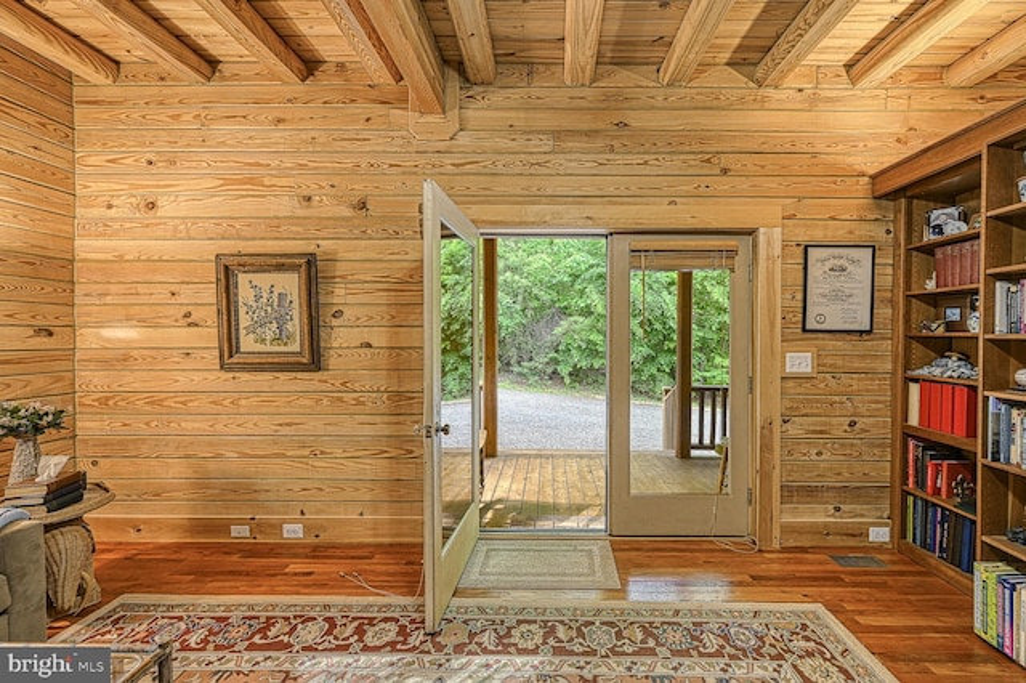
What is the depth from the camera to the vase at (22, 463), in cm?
264.8
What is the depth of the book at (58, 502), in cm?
258.0
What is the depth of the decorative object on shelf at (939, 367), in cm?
315.0
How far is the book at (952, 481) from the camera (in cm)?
311.3
